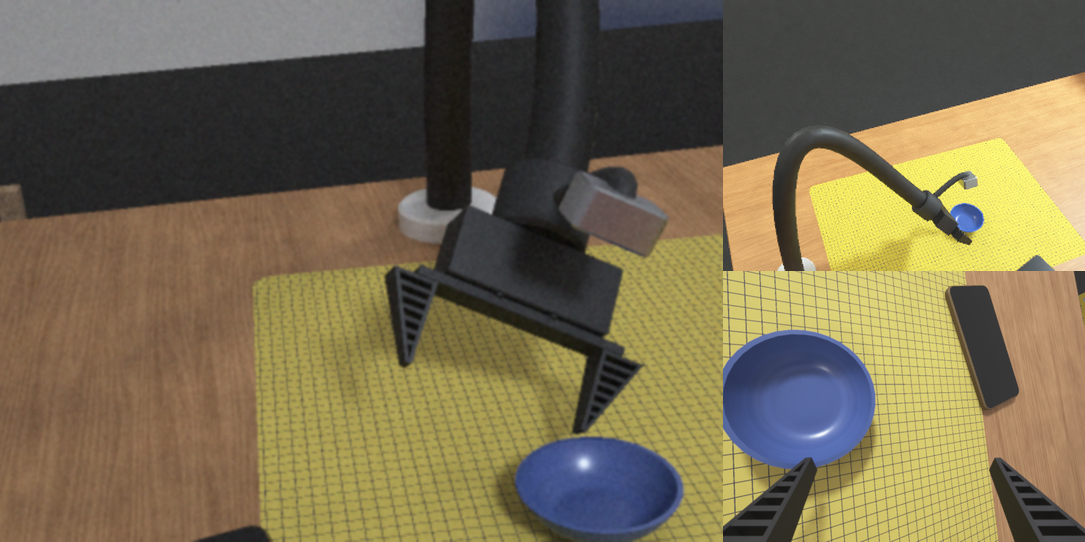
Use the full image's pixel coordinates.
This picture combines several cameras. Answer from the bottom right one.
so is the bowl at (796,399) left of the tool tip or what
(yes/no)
yes
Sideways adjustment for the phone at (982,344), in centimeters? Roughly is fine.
Should be 9 centimeters to the right.
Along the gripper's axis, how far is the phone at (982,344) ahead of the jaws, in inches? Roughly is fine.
Roughly 6 inches ahead of the tips.
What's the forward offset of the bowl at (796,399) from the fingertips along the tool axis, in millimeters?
Roughly 42 millimeters ahead of the tips.
